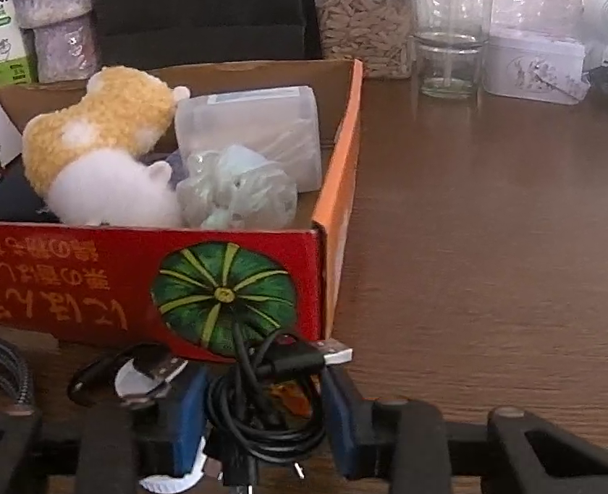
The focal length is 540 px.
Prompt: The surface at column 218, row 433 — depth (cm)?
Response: 12.8 centimetres

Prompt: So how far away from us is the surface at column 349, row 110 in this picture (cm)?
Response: 27.8 centimetres

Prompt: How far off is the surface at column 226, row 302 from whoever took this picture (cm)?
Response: 20.7 centimetres

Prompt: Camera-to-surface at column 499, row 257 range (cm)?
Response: 28.9 centimetres

